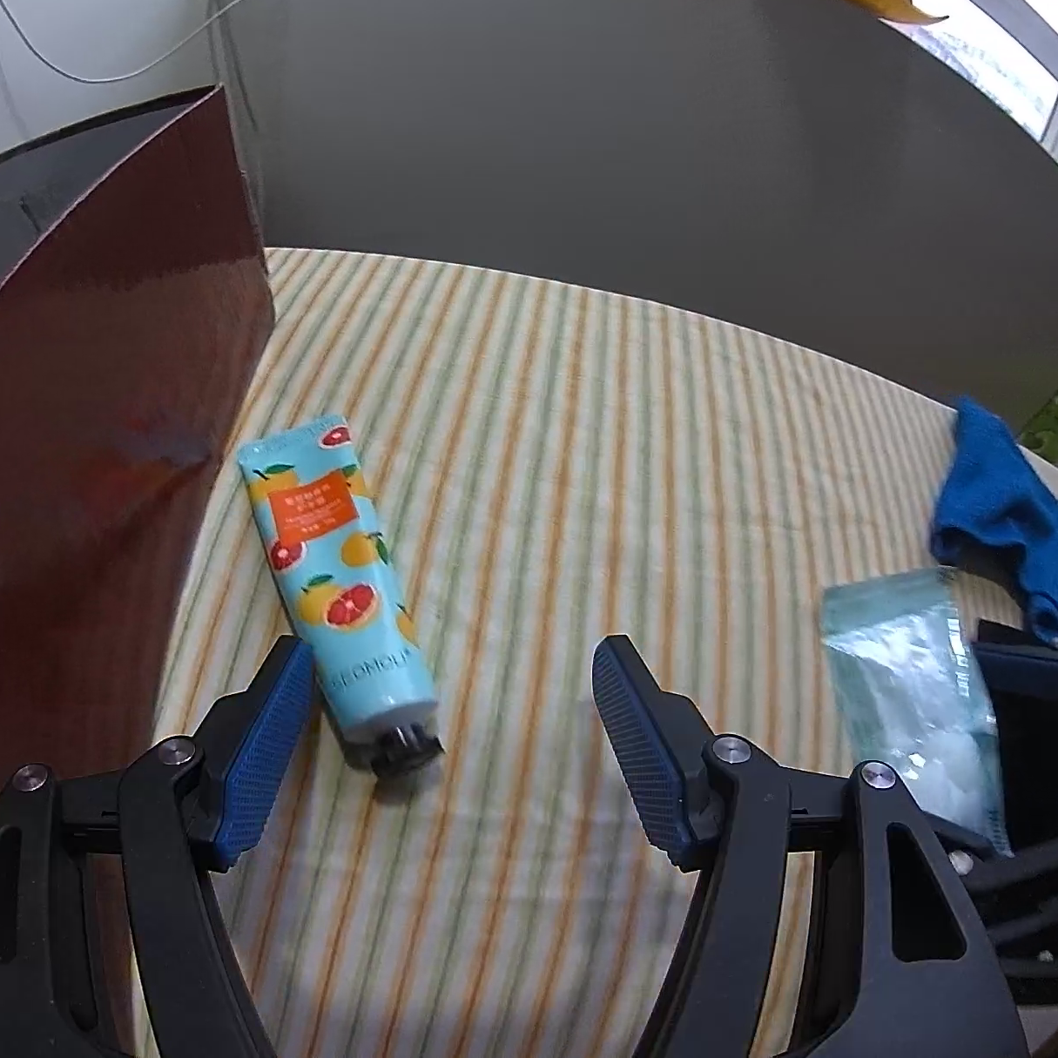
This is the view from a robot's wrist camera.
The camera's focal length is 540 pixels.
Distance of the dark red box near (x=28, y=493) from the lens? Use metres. About 0.076 metres.
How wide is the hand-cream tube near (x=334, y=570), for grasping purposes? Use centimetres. About 3.0 centimetres.
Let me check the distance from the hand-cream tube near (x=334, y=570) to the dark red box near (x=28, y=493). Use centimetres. About 7.7 centimetres.
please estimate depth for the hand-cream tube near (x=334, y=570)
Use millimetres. About 133 millimetres.
